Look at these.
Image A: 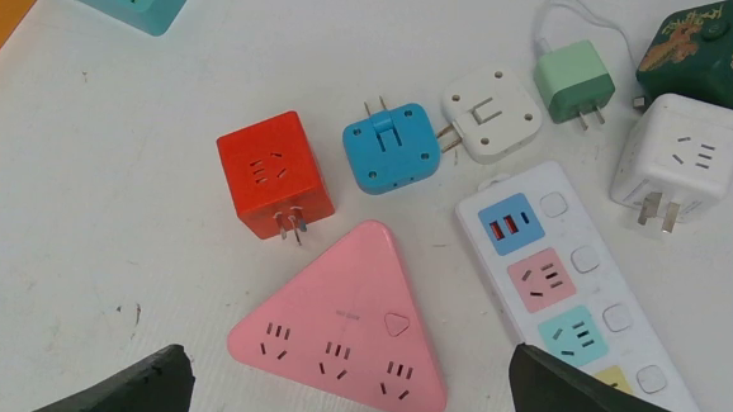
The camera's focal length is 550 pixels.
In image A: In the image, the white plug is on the right.
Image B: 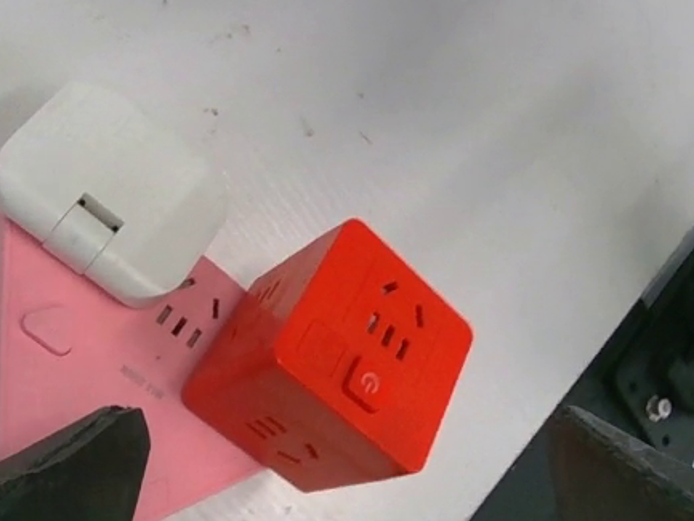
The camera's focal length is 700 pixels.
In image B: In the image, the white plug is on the left.
